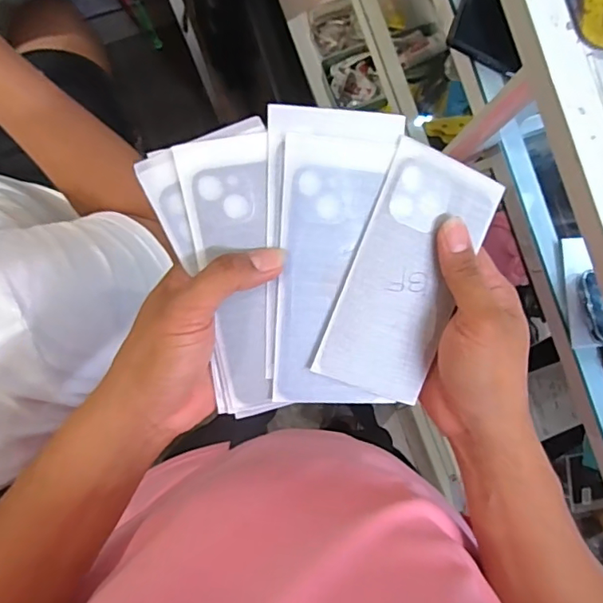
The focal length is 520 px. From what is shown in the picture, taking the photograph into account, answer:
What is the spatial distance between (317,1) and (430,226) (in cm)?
88.3

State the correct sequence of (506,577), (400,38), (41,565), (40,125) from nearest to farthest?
(41,565), (506,577), (40,125), (400,38)

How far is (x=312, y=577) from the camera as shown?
0.775ft

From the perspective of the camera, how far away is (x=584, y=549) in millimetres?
321

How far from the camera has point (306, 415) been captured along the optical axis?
1319 mm

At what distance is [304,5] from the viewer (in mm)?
1032

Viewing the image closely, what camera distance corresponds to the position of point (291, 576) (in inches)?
9.24

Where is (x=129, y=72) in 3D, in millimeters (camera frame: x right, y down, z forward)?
(-385, -522, 1266)

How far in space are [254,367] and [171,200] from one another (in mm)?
110

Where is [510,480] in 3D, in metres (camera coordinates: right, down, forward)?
(0.132, 0.112, 0.311)

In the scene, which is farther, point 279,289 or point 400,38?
point 400,38

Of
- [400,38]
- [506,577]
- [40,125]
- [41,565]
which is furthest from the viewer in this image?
[400,38]

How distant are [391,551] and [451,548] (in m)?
0.063

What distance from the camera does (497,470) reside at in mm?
314

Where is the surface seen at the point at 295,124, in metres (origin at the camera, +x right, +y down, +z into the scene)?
(-0.001, -0.101, 0.306)

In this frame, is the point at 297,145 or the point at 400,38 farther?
the point at 400,38

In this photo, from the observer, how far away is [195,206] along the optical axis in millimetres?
311

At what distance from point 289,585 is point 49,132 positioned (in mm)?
517

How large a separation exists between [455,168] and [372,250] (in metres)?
0.073

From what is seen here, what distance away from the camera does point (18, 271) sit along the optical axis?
0.432 m

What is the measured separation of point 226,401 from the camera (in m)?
0.334

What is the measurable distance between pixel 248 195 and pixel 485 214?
0.486ft

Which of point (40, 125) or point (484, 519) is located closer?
point (484, 519)
